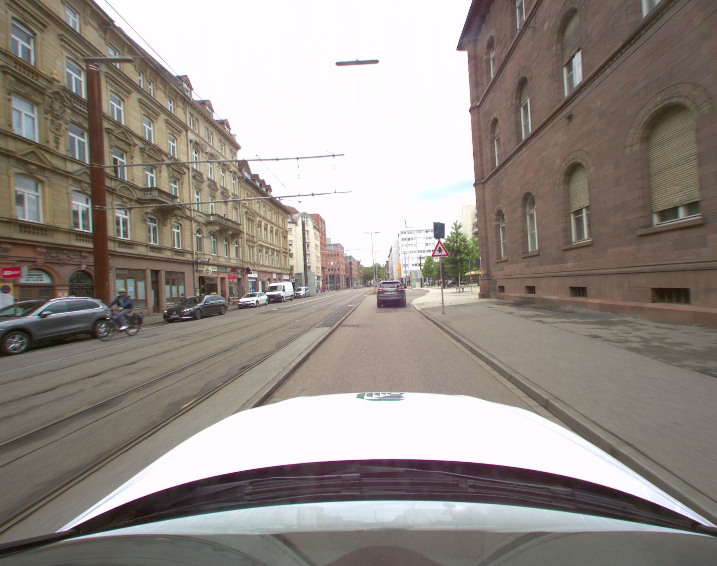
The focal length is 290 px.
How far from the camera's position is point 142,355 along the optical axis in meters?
7.57

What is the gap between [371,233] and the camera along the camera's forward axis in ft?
136

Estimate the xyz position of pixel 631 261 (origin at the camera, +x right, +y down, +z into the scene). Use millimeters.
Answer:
(7409, -588, 7489)

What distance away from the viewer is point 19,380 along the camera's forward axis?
592 cm

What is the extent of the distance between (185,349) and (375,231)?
35.0 meters

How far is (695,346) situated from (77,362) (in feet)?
40.6

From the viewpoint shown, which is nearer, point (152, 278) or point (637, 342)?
point (637, 342)

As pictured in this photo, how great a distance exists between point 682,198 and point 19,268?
76.5ft

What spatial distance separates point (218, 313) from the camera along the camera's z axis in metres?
21.0

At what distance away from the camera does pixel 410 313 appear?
565 inches

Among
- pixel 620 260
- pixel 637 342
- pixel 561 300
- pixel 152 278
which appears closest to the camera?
pixel 637 342

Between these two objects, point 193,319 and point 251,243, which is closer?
point 193,319

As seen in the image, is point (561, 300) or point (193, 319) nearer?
point (561, 300)

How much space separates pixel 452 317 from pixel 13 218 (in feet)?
65.0

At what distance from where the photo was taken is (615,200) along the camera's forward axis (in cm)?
787

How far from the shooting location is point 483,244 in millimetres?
17814

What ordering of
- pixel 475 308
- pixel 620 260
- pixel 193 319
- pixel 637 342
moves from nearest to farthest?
pixel 637 342
pixel 620 260
pixel 475 308
pixel 193 319

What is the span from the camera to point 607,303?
26.7ft

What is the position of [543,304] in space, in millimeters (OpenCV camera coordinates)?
(7592, 886, 11557)

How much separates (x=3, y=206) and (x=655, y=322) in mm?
24018

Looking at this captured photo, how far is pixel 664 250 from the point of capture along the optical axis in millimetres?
6550

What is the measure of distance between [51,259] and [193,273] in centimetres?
1140

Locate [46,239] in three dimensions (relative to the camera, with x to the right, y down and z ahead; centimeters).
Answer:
(-1525, -209, 1537)
